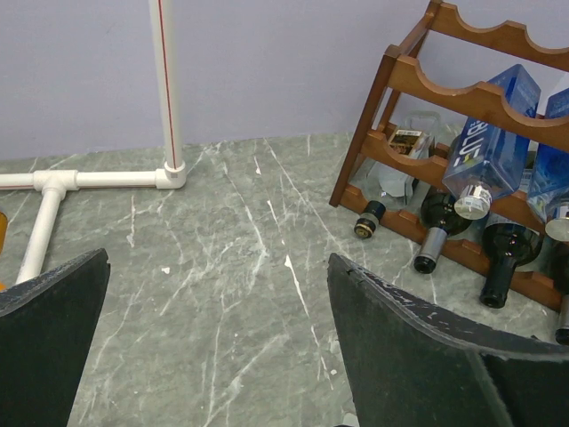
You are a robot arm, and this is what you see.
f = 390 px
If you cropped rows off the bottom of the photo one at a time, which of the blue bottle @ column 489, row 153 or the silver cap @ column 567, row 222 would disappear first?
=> the silver cap
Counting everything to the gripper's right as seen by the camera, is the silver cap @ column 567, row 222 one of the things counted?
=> yes
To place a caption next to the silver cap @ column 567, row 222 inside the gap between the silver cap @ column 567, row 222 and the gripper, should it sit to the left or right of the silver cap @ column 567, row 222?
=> left
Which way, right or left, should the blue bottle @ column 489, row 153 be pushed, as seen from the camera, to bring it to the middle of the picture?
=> left
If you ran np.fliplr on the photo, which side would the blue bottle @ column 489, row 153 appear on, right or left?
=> left
